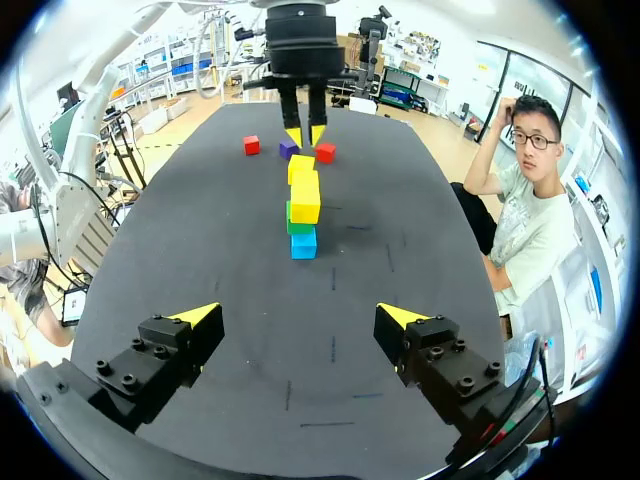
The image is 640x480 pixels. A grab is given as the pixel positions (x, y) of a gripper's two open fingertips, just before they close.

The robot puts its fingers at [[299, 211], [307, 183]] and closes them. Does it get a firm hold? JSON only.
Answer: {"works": false, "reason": "too_narrow"}

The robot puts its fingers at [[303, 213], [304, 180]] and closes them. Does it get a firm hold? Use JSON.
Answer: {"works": false, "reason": "too_narrow"}

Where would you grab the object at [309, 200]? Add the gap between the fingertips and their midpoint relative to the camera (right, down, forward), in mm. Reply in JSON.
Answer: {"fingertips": [[282, 197], [324, 196]], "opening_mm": 52, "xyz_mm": [-4, -46, 261]}

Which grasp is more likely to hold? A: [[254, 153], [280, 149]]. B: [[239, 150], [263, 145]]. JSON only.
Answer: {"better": "B", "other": "slips"}

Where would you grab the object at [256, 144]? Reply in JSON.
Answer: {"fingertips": [[240, 150], [263, 146]]}

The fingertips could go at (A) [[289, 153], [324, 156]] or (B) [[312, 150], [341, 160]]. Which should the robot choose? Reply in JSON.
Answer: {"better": "B", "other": "finger_hits_object"}

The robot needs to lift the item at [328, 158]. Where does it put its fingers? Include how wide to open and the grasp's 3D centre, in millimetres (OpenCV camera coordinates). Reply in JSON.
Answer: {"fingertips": [[311, 154], [339, 157]], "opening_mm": 58, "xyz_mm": [36, -160, 415]}

